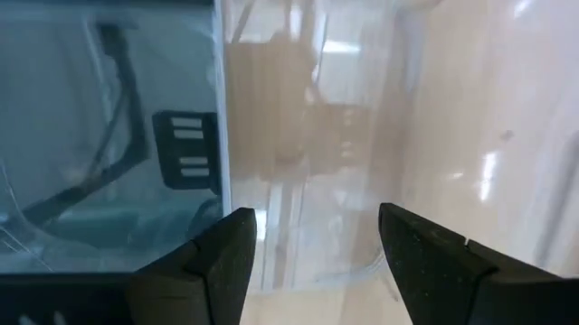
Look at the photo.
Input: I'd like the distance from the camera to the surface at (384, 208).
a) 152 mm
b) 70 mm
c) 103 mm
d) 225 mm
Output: c)
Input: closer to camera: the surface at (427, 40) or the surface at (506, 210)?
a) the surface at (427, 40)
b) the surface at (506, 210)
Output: a)
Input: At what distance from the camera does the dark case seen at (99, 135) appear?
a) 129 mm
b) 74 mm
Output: a)
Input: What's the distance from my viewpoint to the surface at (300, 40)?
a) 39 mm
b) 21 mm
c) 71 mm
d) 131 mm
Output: d)
